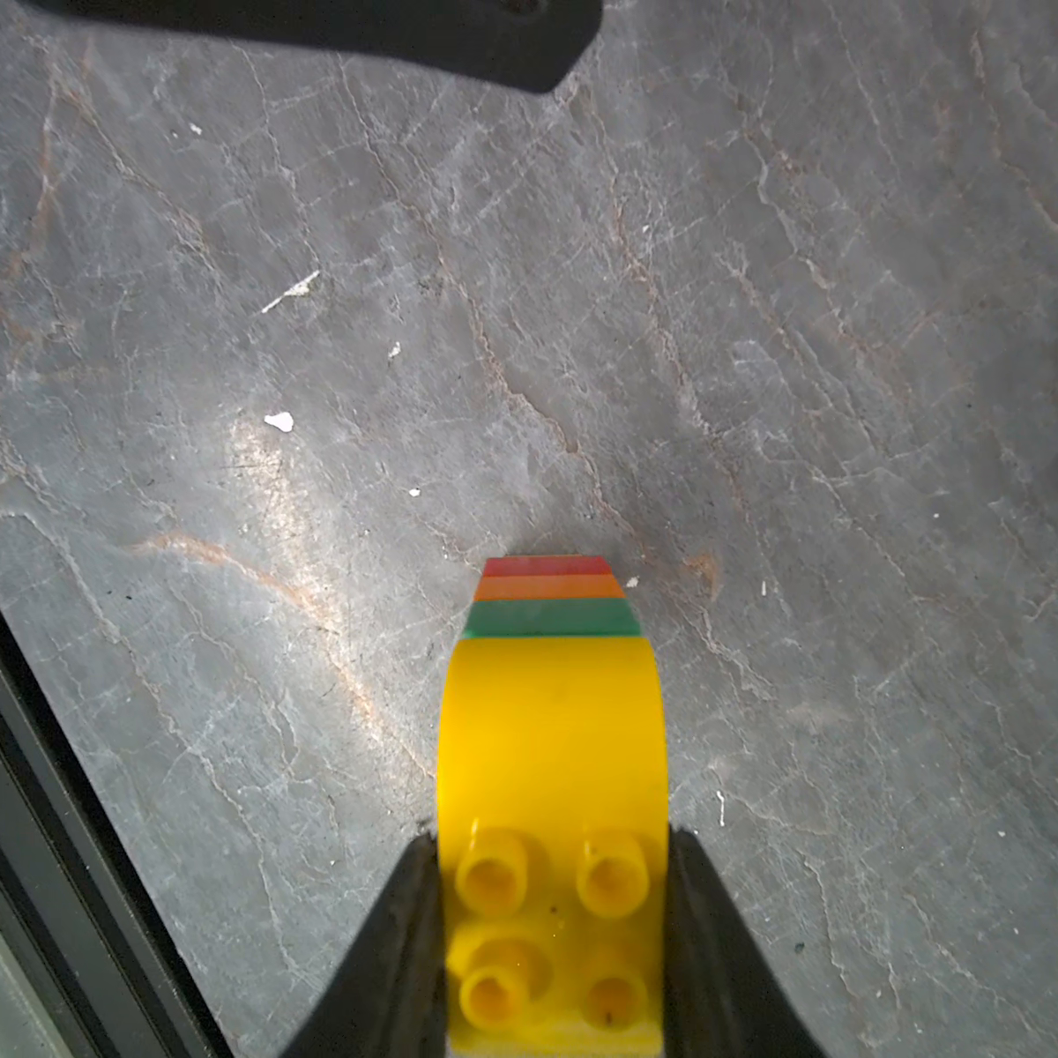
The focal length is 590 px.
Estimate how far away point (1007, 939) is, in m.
0.264
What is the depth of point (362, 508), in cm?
23.1
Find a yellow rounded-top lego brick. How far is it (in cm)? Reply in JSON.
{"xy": [555, 773], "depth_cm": 8.1}
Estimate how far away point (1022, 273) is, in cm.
21.8
